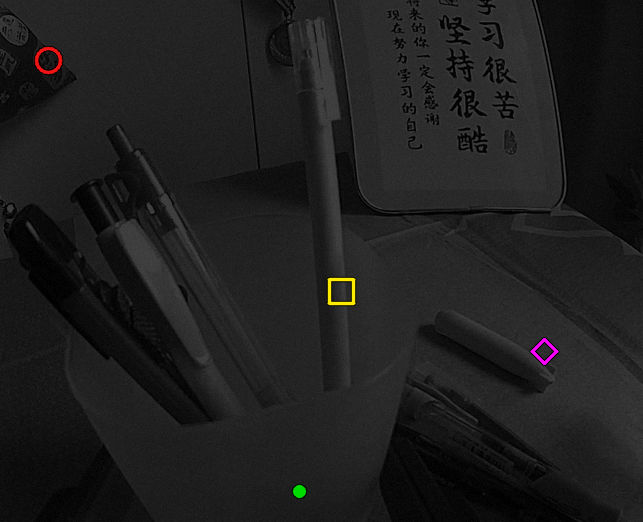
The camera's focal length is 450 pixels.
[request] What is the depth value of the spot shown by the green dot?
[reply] ~8.2 cm
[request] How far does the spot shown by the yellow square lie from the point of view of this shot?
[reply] ~10.5 cm
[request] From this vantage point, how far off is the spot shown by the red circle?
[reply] ~40.6 cm
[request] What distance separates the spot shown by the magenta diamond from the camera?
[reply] ~21.1 cm
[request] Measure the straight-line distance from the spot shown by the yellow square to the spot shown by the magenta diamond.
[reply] ~16.0 cm
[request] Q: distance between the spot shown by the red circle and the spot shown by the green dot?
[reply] ~52.8 cm
